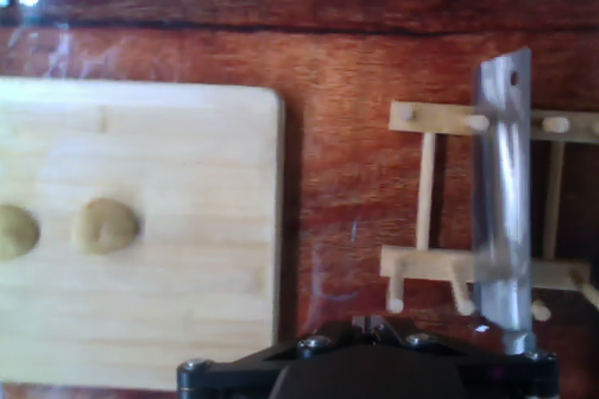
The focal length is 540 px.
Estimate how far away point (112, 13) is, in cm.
41.2
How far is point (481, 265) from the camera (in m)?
0.39
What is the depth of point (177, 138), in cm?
40.2
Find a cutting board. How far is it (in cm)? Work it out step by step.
Pixel: (163, 147)
Edges: (41, 232), (278, 239)
Span in the image = √((278 − 41)² + (239 − 232)²) = 237 px
True span ≈ 18.2 cm
Depth = focal length × true span ÷ span in the image = 540 × 18.2 ÷ 237 = 41.5 cm
